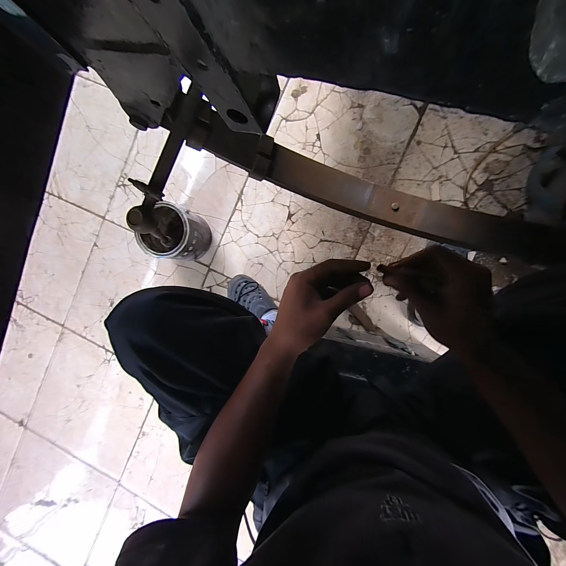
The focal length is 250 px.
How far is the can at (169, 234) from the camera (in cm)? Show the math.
Opposite edges: (128, 226), (212, 233)
Physical size ≈ 24.1 cm
Apparent size = √((212 − 128)² + (233 − 226)²) = 84 px
Distance = focal length × physical size / apparent size = 250 × 24.1 / 84 = 71.7 cm
